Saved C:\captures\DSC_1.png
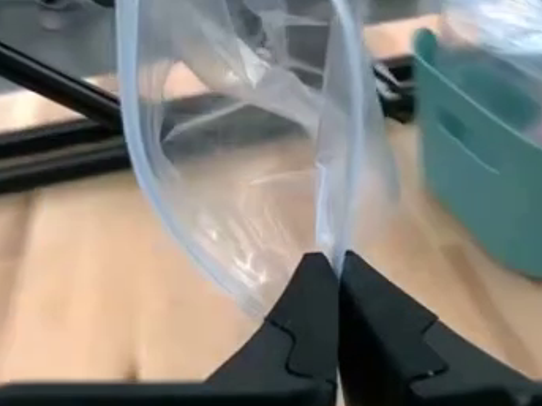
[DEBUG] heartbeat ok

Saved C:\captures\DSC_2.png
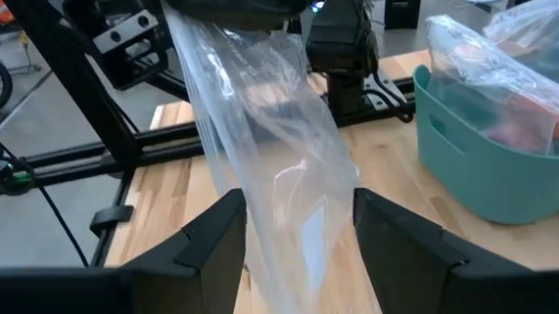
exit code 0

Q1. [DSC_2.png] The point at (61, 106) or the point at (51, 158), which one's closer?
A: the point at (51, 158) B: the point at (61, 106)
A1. A: the point at (51, 158)

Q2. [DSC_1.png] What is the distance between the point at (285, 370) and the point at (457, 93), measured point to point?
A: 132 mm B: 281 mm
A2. B: 281 mm

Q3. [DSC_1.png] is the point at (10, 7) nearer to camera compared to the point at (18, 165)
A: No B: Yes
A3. A: No

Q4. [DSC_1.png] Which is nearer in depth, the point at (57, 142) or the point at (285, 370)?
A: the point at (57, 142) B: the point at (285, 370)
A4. B: the point at (285, 370)

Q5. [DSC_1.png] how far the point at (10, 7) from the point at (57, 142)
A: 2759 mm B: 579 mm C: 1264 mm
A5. A: 2759 mm

